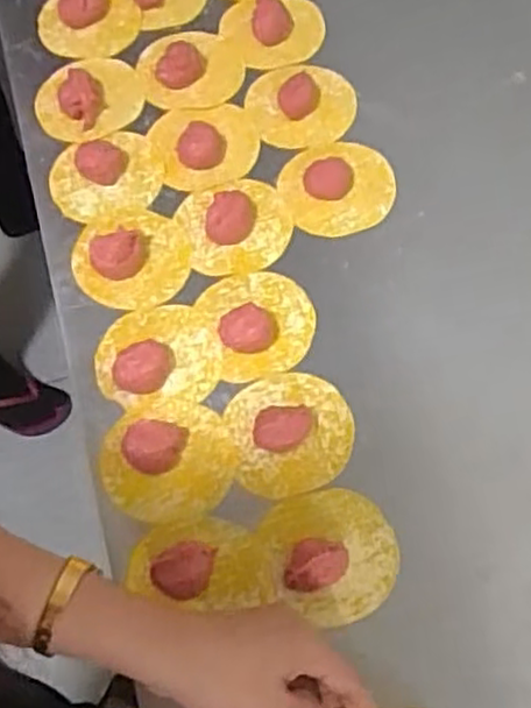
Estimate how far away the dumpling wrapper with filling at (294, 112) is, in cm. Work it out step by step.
Edge pixels: (243, 106), (357, 106)
Real size ≈ 9.0 cm
Apparent size = 357 − 243 = 114 px
Focal length ≈ 800 px
Distance from the camera = focal length × real size ÷ apparent size = 800 × 9.0 ÷ 114 = 63.2 cm
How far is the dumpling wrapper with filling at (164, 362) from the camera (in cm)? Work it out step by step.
Edge pixels: (94, 356), (218, 356)
Real size ≈ 8.5 cm
Apparent size = 218 − 94 = 124 px
Distance from the camera = focal length × real size ÷ apparent size = 800 × 8.5 ÷ 124 = 54.8 cm
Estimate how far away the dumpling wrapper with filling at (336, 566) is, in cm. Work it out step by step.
Edge pixels: (257, 555), (400, 555)
Real size ≈ 8.5 cm
Apparent size = 400 − 257 = 143 px
Distance from the camera = focal length × real size ÷ apparent size = 800 × 8.5 ÷ 143 = 47.6 cm
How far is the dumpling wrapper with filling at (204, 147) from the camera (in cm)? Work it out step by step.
Edge pixels: (147, 139), (260, 140)
Real size ≈ 8.8 cm
Apparent size = √((260 − 147)² + (140 − 139)²) = 113 px
Distance from the camera = focal length × real size ÷ apparent size = 800 × 8.8 ÷ 113 = 62.3 cm
